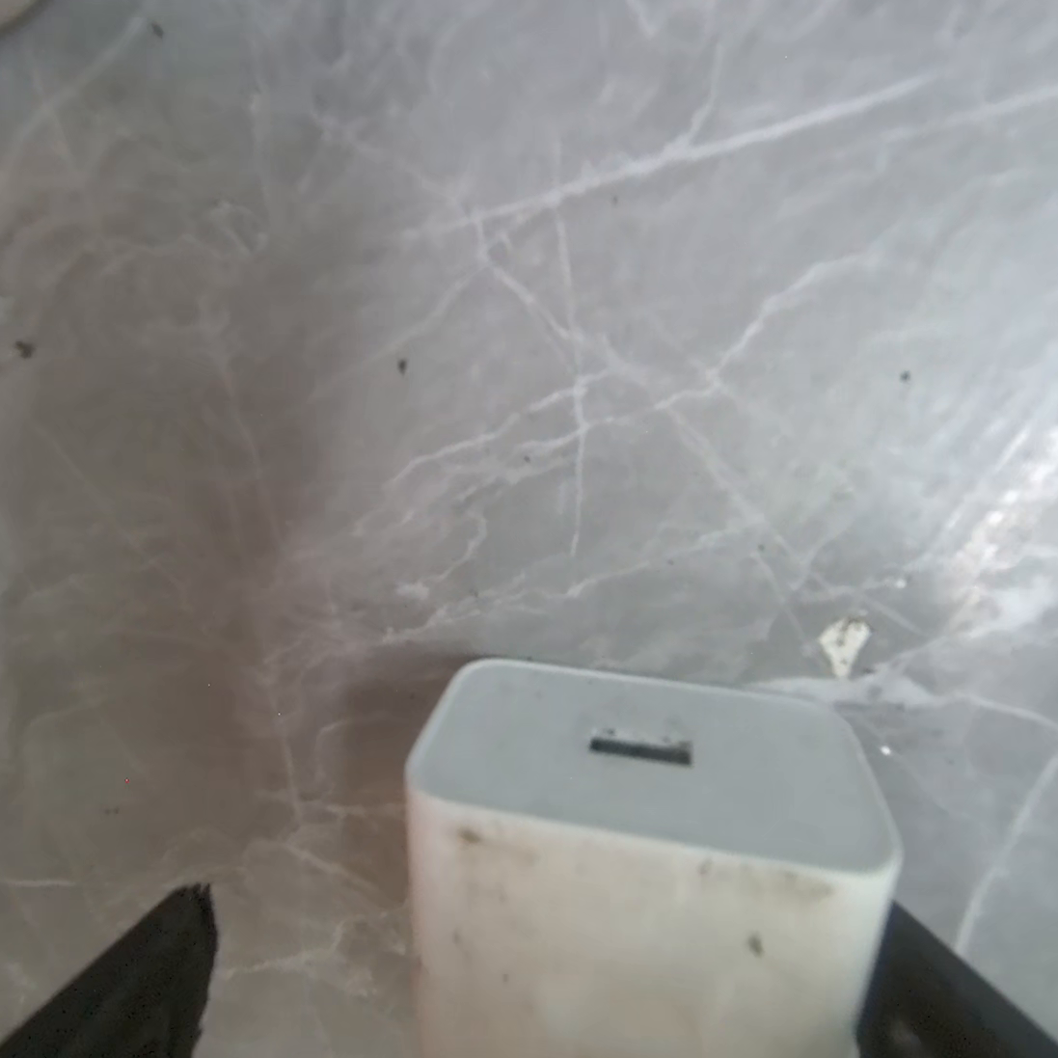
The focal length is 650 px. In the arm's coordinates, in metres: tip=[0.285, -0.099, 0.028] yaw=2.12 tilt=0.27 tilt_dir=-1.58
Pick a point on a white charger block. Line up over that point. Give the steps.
White charger block: pixel (654, 844)
Going straight down, the gripper lands at: (529, 921)
Error right in the picture ≈ 0.017 m
Error up in the picture ≈ 0.030 m
Picture right, in the arm's axes = (cos(yaw), sin(yaw)) = (cos(2.12), sin(2.12)) = (-0.522, 0.853)
Picture up, in the arm's axes = (-sin(yaw), cos(yaw)) = (-0.853, -0.522)
Move = error right · picture right + error up · picture up = 0.017 · (-0.522, 0.853) + 0.030 · (-0.853, -0.522) = (-0.034, -0.001) m
New position = tip + move = (0.285, -0.099) + (-0.034, -0.001) = (0.251, -0.100) m
Distance to move = √((-0.034)² + (-0.001)²) = 0.034 m
Lined up to begin with (within 0.02 m)? 0.034 ≥ 0.02, so no
